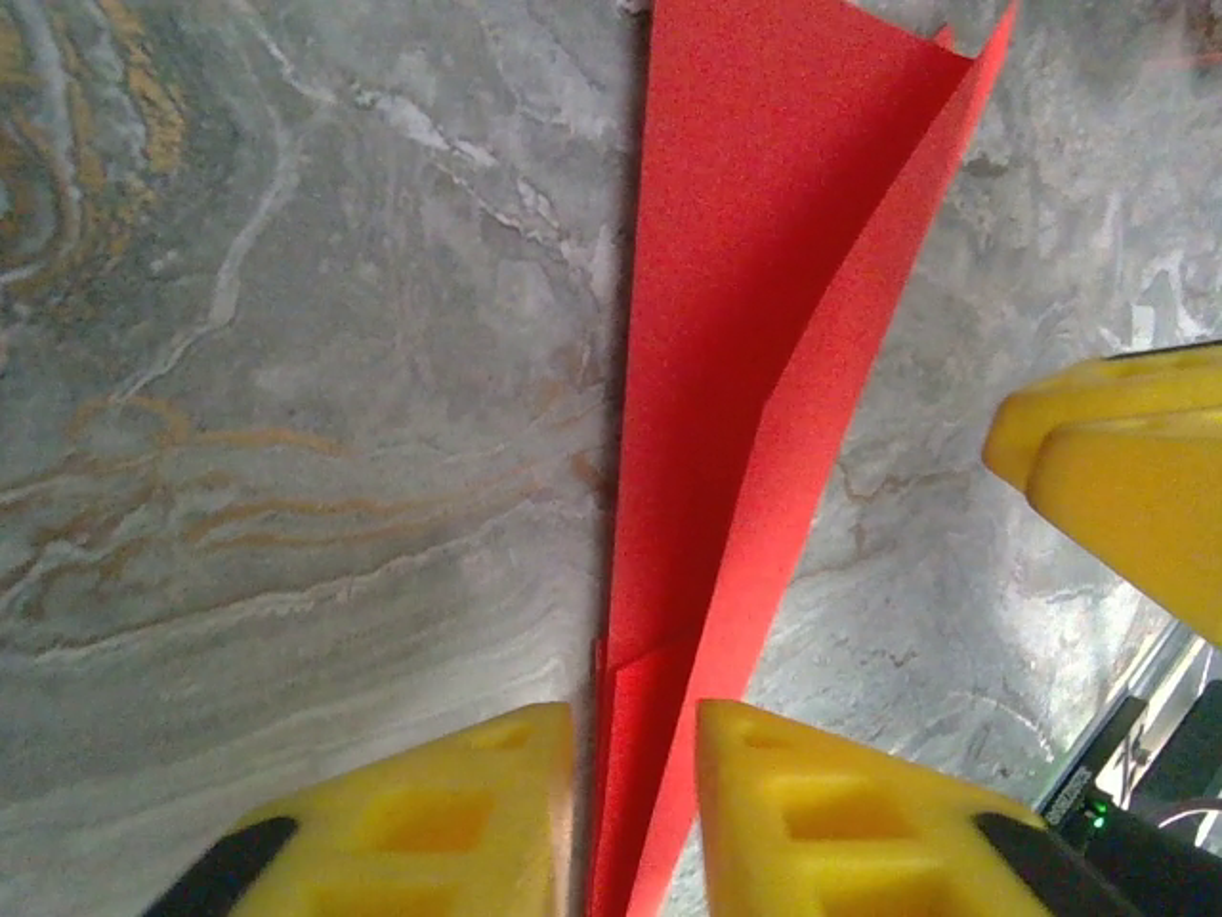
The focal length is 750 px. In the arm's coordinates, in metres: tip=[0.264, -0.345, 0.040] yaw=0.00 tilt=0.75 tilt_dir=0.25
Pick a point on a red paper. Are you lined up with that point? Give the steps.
Red paper: pixel (808, 125)
Where the gripper would land, going straight down: (519, 664)
Gap right in the image: about 0.056 m
Gap up in the image: about 0.078 m
Image right, in the arm's axes = (cos(yaw), sin(yaw)) = (cos(0.00), sin(0.00)) = (1.000, 0.000)
Image up, in the arm's axes = (-sin(yaw), cos(yaw)) = (0.000, 1.000)
Move = gap right * image right + gap up * image up = 0.056 * (1.000, 0.000) + 0.078 * (0.000, 1.000) = (0.056, 0.078) m
Goal = tip + move = (0.264, -0.345) + (0.056, 0.078) = (0.320, -0.267) m
Length of the move = sqrt(0.056^2 + 0.078^2) = 0.096 m
Lined up (within 0.02 m)? 0.096 >= 0.02, so no
